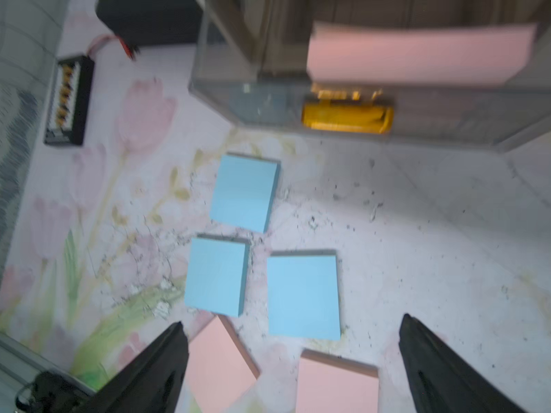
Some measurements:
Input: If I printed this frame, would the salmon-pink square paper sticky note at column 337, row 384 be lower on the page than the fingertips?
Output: yes
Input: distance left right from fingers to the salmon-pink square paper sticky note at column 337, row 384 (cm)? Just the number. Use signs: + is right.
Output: +4.3
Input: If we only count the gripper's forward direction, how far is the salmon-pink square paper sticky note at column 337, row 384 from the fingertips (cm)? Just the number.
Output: 6.4
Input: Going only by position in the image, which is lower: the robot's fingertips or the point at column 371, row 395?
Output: the point at column 371, row 395
